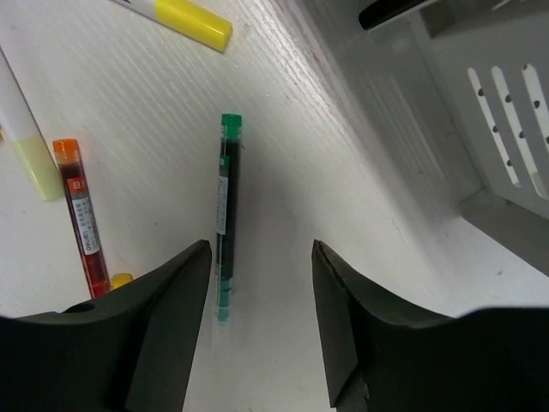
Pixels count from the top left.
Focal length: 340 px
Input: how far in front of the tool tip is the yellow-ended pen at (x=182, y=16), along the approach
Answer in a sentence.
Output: Depth-wise, along the approach, the yellow-ended pen at (x=182, y=16) lies in front of the fingers by 6.8 cm.
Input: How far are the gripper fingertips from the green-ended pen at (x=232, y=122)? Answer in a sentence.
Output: From the end effector fingertips to the green-ended pen at (x=232, y=122) it is 5.9 cm.
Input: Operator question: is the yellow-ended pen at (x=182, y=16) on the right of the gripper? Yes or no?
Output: No.
